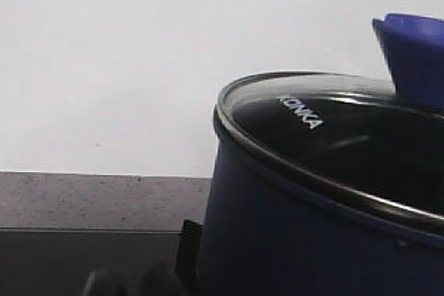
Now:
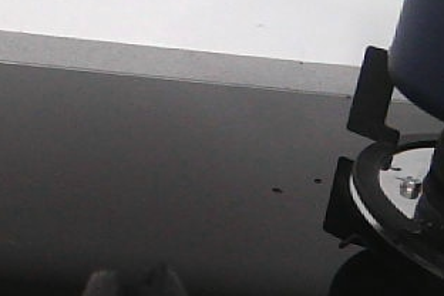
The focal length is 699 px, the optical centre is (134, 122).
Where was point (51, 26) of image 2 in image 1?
out of view
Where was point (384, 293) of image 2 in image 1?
out of view
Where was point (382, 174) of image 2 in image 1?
out of view
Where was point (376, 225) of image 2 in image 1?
out of view
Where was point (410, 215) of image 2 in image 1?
out of view
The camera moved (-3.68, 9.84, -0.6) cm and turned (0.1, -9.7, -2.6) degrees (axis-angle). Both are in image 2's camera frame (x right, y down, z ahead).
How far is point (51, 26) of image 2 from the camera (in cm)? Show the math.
Same point in image 1: out of view, so can't triangulate
Depth: about 56.5 cm
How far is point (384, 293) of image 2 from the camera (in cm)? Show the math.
Same point in image 1: out of view, so can't triangulate
Depth: about 27.9 cm
